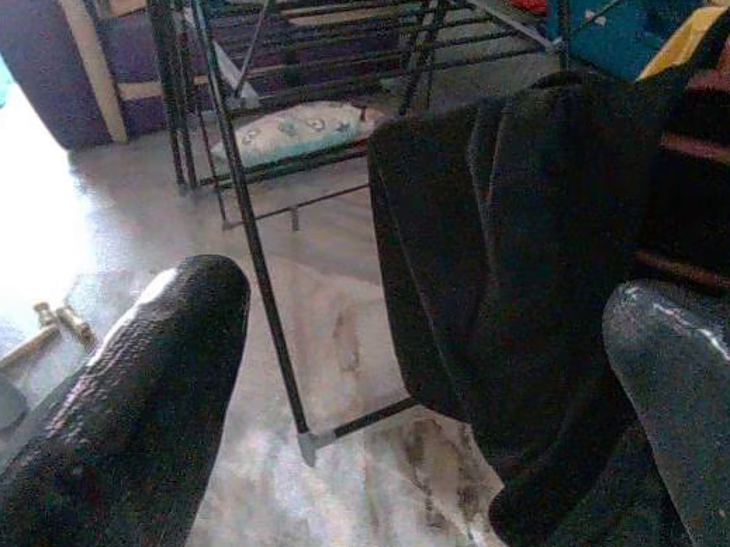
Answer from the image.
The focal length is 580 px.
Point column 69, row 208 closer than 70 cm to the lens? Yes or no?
no
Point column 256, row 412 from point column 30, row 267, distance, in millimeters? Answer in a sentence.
Taking depth into account, point column 256, row 412 and point column 30, row 267 are 633 mm apart.
